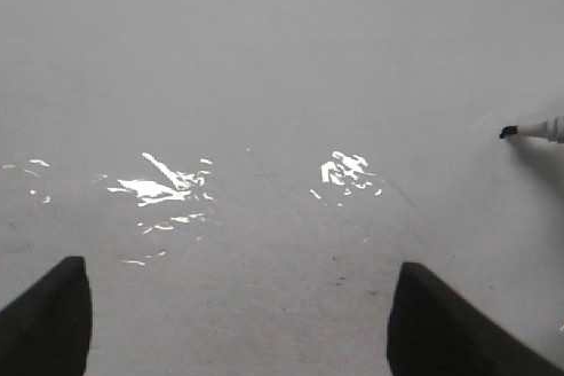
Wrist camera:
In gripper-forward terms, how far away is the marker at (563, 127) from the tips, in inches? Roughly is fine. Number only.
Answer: 7
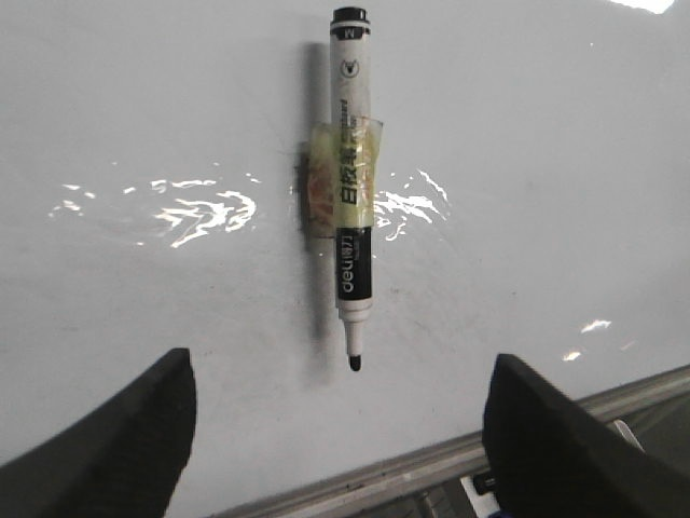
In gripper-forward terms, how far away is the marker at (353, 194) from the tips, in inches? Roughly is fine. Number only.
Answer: 4
